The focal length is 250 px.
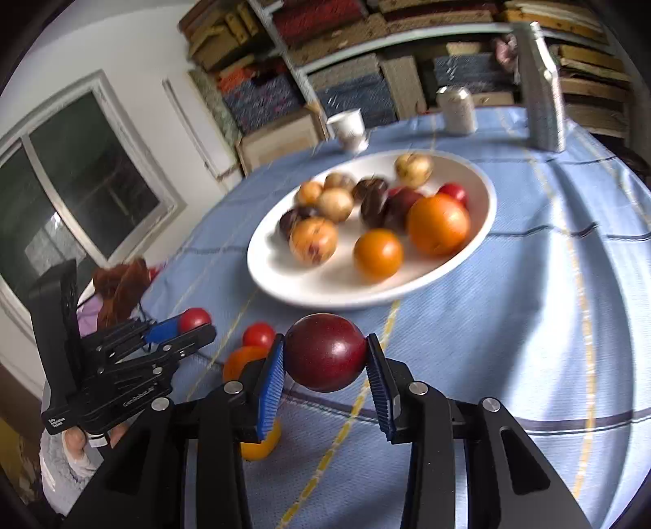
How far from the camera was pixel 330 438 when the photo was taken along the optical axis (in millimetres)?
130

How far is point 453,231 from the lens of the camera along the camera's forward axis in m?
0.16

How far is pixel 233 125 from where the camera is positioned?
1.44m

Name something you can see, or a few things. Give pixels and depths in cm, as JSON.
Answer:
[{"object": "dark maroon plum-like fruit", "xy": [325, 352], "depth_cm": 10.9}]

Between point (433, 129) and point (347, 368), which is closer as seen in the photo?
point (347, 368)

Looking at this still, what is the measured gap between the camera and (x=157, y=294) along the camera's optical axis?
0.40 metres

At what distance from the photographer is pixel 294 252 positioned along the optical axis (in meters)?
0.23

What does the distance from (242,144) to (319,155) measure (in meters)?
1.17

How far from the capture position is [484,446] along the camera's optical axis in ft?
0.16

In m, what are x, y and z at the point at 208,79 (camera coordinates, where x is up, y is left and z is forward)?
(1.364, 0.817, 1.170)

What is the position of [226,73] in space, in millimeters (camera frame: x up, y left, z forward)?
(1380, 678, 1166)

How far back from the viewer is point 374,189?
0.23 meters

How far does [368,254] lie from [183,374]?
0.23m

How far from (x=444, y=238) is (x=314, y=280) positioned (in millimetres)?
118

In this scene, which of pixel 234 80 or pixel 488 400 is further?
pixel 234 80

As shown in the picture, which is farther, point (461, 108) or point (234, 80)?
point (234, 80)

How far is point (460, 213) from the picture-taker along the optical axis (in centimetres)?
15.9

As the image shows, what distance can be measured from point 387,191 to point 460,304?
125mm
